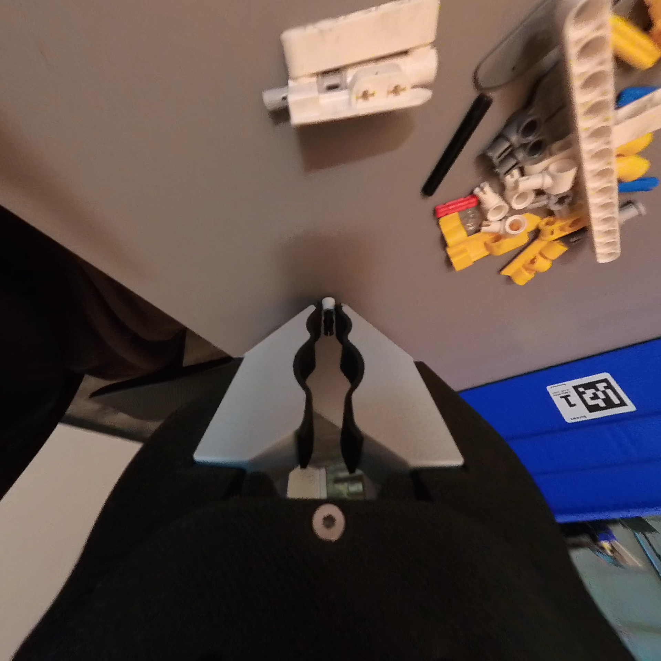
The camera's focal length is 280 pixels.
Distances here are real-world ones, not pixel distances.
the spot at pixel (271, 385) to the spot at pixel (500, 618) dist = 6.6 cm
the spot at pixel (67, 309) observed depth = 22.4 cm
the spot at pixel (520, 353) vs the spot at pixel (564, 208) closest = The spot at pixel (564, 208)
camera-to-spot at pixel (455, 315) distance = 17.2 cm
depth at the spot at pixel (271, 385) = 8.4 cm
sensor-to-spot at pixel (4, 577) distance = 148.8 cm
